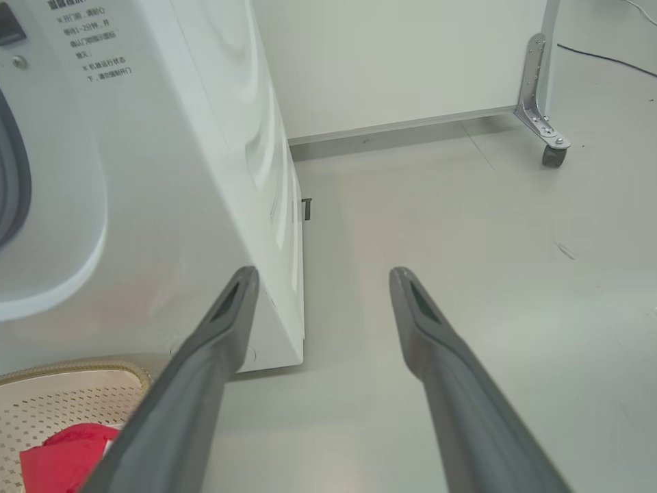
Comparing how far point (640,437) and point (574,126) are from the camera, the farther is point (574,126).
Relative to the camera, point (197,27) sits at a depth of 23.6 centimeters.
The actual distance between point (265,120) and point (640,437) is close to 57.3 centimeters.
Point (197,27) and point (56,97) are 10.7 centimeters apart.
In the depth comparison of point (56,97) and point (120,315), the closer one is point (56,97).
